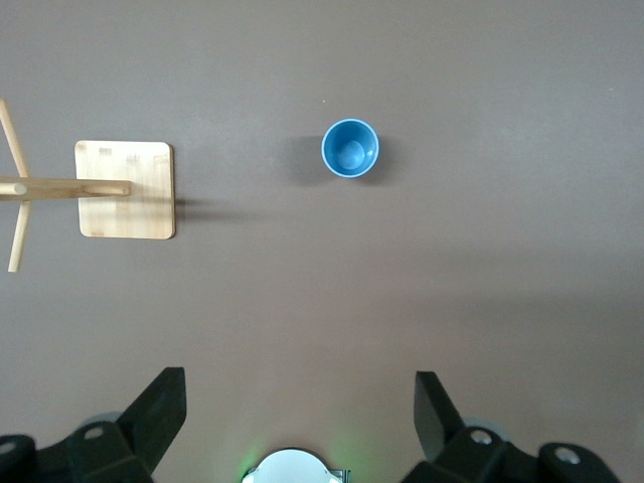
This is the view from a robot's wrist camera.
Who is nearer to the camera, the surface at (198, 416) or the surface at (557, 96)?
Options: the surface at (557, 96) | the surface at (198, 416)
the surface at (557, 96)
